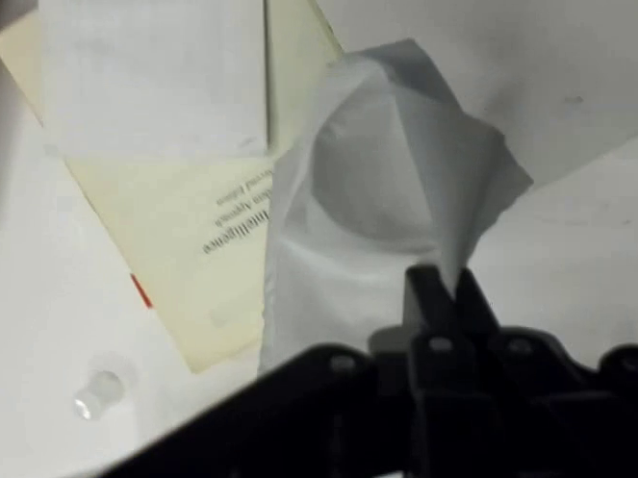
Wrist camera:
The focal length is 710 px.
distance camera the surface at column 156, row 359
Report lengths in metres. 0.482 metres
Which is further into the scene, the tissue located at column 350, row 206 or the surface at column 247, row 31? the surface at column 247, row 31
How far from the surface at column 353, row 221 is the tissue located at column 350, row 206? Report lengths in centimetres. 0.4 centimetres
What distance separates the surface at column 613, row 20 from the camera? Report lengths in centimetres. 38.3 centimetres
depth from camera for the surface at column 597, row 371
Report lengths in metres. 0.128 metres
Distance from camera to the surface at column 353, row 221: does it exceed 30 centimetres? no
